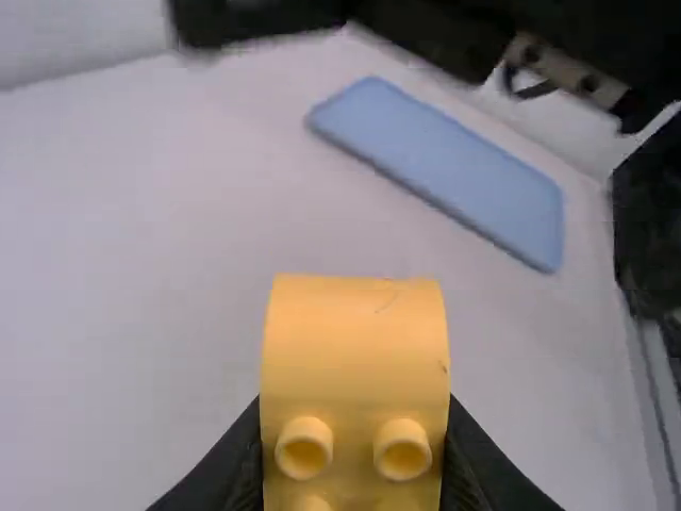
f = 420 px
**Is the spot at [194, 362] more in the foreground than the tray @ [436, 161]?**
Yes

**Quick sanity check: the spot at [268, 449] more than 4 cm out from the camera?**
Yes

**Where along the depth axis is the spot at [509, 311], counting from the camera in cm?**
44.9 cm

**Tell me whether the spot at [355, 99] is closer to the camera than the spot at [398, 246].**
No

